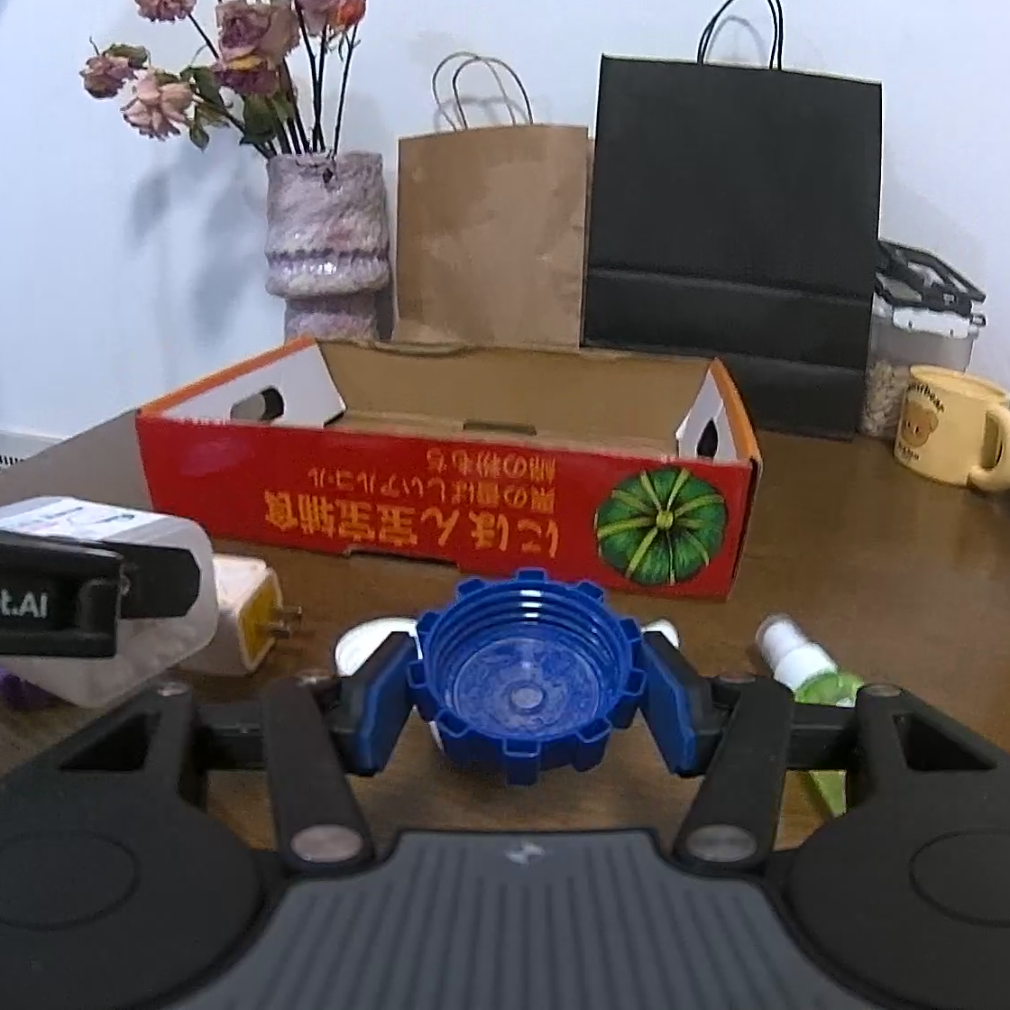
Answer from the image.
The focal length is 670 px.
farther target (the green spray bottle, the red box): red box
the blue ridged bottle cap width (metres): 0.046
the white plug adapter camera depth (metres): 0.236
